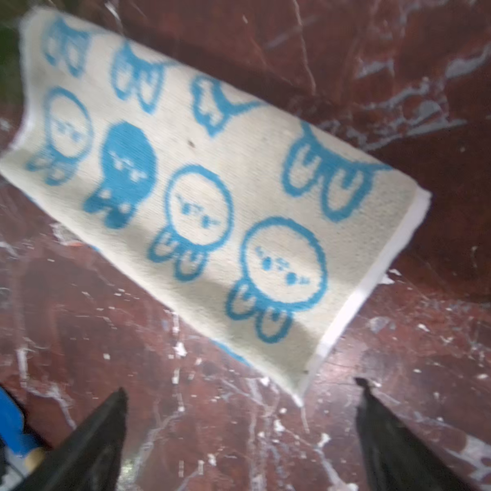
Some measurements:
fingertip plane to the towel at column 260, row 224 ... 73 mm
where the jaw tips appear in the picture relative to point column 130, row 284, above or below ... below
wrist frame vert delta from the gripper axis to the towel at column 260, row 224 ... 32 mm up
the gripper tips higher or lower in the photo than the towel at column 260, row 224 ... lower
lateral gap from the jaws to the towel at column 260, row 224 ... 13 mm right
